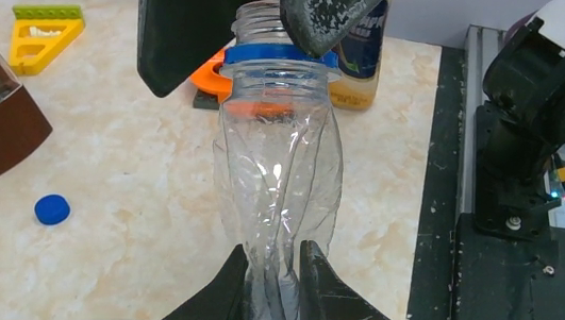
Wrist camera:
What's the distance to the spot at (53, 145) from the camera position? 0.512 meters
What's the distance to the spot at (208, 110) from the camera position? 0.565 meters
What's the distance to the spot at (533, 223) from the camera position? 0.437 meters
